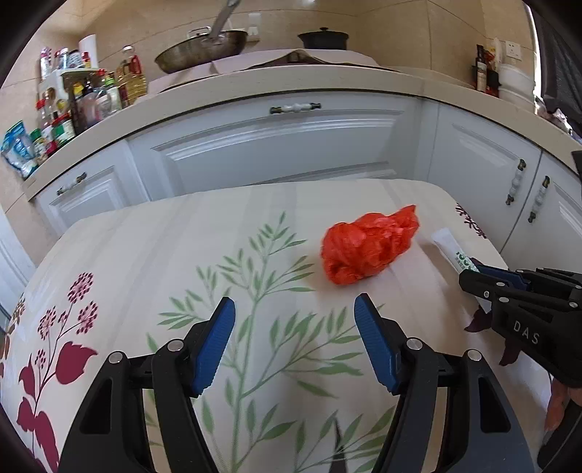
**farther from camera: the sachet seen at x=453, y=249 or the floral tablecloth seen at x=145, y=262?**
The floral tablecloth, I'd say.

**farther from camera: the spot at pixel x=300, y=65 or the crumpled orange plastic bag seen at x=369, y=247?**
The spot at pixel x=300, y=65, I'd say.

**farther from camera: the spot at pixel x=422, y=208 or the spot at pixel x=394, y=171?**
The spot at pixel x=394, y=171, I'd say.

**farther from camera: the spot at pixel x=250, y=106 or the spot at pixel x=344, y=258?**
The spot at pixel x=250, y=106, I'd say.

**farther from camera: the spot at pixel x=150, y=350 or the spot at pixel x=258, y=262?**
The spot at pixel x=258, y=262, I'd say.

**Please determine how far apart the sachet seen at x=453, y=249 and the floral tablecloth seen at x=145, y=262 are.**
Somewhere around 31.6 cm.

